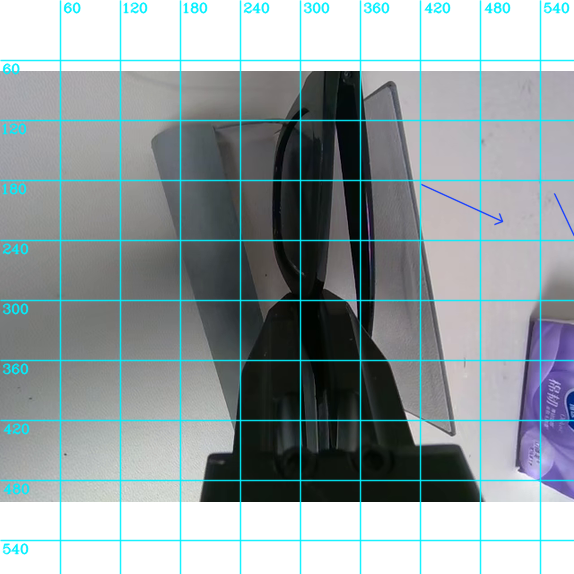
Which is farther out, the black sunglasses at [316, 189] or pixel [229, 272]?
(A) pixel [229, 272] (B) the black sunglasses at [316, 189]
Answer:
A
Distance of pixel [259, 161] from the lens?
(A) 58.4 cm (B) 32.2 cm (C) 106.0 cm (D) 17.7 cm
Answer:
D
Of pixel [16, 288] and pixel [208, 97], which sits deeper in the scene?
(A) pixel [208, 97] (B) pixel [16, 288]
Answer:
A
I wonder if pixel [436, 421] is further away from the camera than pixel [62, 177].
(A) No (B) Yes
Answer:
B
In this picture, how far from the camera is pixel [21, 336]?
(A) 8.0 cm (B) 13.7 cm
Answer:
B
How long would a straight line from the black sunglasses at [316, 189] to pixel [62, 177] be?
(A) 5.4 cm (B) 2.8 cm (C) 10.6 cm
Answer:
C
